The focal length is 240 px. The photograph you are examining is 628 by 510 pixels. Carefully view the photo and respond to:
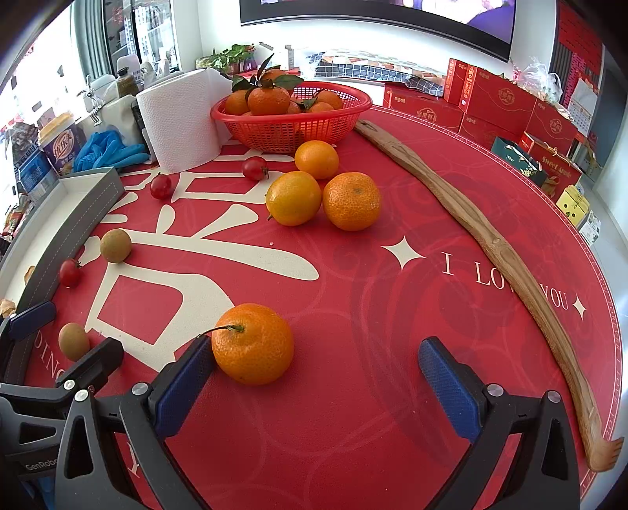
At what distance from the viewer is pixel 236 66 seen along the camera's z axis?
1.265 m

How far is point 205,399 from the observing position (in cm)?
9.7

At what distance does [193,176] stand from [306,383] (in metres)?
0.211

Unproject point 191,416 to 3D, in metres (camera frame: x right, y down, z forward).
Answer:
(-0.061, 0.073, 0.091)

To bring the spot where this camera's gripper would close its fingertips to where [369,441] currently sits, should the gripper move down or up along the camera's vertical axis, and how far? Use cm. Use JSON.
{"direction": "down", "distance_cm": 4.2}

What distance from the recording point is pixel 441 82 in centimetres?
98.7

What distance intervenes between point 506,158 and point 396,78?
0.756m

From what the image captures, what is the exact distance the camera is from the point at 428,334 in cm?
11.8

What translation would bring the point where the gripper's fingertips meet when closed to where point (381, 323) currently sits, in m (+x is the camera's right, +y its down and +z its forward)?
(0.033, -0.007, -0.007)

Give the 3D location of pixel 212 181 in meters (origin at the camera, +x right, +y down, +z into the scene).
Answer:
(-0.095, -0.079, 0.197)

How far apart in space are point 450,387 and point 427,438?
0.123 ft

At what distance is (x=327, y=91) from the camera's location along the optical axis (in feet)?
0.764

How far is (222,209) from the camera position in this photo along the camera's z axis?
6.82 inches

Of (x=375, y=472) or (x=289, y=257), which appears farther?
(x=289, y=257)

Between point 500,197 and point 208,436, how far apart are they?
0.314 metres

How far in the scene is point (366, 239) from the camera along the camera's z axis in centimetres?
15.6

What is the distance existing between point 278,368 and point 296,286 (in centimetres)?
5.2

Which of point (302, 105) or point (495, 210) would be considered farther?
point (302, 105)

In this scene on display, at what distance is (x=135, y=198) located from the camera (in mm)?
192

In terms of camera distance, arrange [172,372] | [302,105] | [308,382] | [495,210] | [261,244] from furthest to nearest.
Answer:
1. [302,105]
2. [495,210]
3. [261,244]
4. [308,382]
5. [172,372]

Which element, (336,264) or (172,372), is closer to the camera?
(172,372)

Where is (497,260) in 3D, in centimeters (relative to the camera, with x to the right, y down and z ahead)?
(13.0, -0.6, 13.9)

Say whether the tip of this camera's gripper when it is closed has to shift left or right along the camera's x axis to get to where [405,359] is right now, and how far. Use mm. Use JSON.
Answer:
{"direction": "right", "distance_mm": 44}

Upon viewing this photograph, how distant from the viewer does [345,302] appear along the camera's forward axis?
0.424 feet

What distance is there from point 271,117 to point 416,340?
187 mm

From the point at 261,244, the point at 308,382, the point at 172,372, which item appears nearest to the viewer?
the point at 172,372

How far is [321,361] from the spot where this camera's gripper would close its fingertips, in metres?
0.020
